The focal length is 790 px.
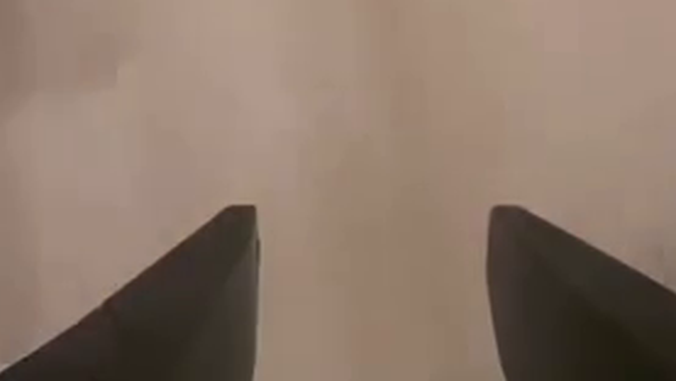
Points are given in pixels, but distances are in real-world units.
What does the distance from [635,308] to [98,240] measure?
20.1cm

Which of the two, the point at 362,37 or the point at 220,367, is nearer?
the point at 220,367

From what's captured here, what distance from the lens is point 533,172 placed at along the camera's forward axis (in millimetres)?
252

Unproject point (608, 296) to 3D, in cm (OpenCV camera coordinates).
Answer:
(2.7, 1.0, 8.0)

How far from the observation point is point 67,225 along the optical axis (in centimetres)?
24.9

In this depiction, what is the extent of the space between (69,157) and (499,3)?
0.480 ft

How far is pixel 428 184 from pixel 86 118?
11.1 centimetres

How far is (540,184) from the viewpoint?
252 mm

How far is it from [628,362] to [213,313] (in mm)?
37

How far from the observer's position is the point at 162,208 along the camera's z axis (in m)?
0.250

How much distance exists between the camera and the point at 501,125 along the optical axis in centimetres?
25.2

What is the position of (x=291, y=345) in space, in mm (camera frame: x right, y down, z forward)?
(-15, 48, 252)

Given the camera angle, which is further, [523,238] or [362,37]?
[362,37]

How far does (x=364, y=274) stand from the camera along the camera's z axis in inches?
9.93

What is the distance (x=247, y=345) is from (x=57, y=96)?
0.179m

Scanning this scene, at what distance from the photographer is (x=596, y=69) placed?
252 mm

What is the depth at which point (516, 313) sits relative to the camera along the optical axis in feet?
0.322

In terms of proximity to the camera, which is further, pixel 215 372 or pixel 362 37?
pixel 362 37

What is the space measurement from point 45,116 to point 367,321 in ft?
0.398

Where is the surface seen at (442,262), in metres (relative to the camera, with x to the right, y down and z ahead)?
(0.032, 0.022, 0.252)

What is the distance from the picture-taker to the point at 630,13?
252 millimetres
